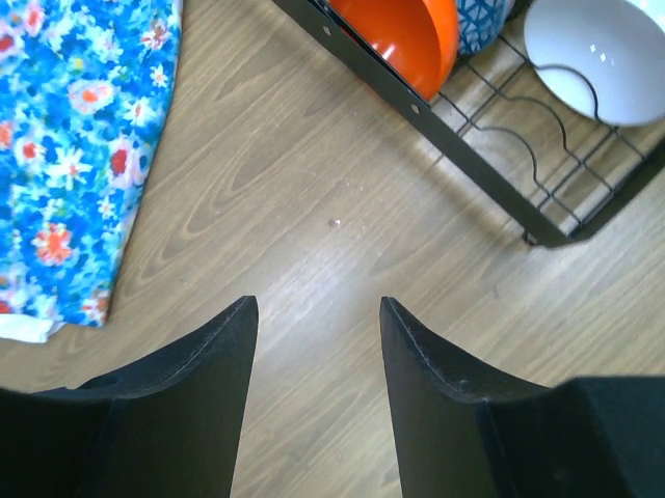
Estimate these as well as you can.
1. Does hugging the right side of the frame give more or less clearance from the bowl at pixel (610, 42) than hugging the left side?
less
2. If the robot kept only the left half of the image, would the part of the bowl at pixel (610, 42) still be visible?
no
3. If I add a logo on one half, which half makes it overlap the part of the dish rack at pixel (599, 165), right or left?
right
